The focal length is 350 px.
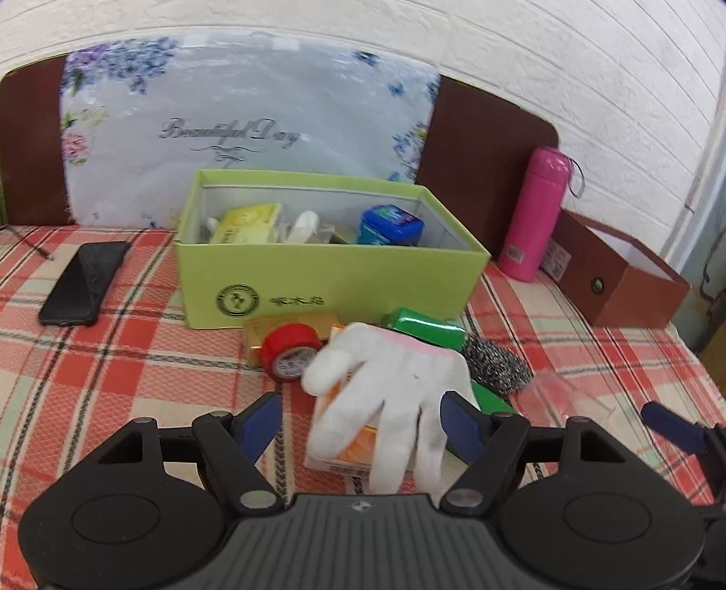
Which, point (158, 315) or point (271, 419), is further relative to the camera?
point (158, 315)

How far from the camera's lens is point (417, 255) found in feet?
0.96

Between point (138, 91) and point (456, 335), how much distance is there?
44.4 cm

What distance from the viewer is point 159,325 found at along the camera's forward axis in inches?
10.67

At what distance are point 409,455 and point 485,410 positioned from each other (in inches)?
4.19

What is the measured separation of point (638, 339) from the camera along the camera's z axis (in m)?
0.44

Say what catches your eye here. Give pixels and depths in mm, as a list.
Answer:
- yellow pack (245, 222): 345 mm
- green box (328, 280): 286 mm
- white glove (389, 394): 210 mm

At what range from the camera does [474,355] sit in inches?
11.62

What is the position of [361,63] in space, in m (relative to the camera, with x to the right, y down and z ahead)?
(-0.001, -0.268, 0.341)

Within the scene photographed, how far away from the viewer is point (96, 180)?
349 mm

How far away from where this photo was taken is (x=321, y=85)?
35.0 cm

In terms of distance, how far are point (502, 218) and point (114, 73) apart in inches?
22.60

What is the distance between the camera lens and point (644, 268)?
1.800ft

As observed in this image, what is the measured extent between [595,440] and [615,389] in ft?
1.21

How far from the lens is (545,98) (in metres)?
0.41

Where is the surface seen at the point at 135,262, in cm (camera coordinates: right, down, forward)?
(-25.3, -3.9, 33.0)

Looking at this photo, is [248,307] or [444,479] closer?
[444,479]

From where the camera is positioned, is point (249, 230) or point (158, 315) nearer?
point (158, 315)
